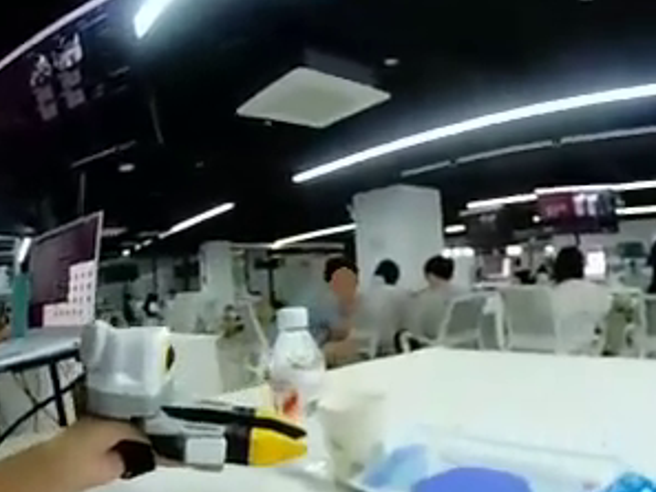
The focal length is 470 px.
- From the camera's point of view, how much farther is point (x=407, y=155) than point (x=180, y=80)?
1: 0.79 metres
2: 4.47 metres
3: 2.51 metres
4: 1.41 metres
- 4
- Which sits in front relative to the camera, point (x=526, y=193) or point (x=478, y=468)?
1: point (x=478, y=468)
2: point (x=526, y=193)
- 1
- Hey, which is nearer the camera, point (x=345, y=468) or point (x=471, y=318)?
1: point (x=471, y=318)
2: point (x=345, y=468)
- 2
- Let me know the depth of point (x=509, y=455).
1: 0.44 metres
2: 0.88 metres
- 1
- Straight-line distance, point (x=180, y=80) to point (x=509, y=455)?
1: 7.48 metres
2: 4.16 metres
- 2
- Find the distance between point (x=345, y=468) and point (x=478, y=468).
1: 0.07 metres
2: 0.23 metres
3: 0.04 metres
4: 0.13 metres
- 4
- So how far is point (x=471, y=318) from point (x=526, y=193)?
1: 2.40 metres
2: 3.98 metres
- 1
